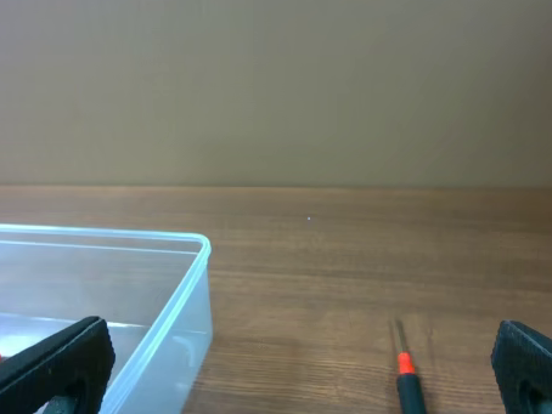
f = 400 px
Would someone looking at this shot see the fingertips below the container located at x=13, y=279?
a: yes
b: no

a

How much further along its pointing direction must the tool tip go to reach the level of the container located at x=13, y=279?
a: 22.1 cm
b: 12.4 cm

a

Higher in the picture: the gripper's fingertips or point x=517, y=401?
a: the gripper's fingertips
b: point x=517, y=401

a

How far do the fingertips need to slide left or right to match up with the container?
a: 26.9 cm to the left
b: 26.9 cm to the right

a

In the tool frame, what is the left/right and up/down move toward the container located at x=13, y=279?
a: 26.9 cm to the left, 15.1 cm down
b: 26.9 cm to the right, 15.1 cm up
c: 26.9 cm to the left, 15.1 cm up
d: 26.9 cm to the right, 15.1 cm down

a

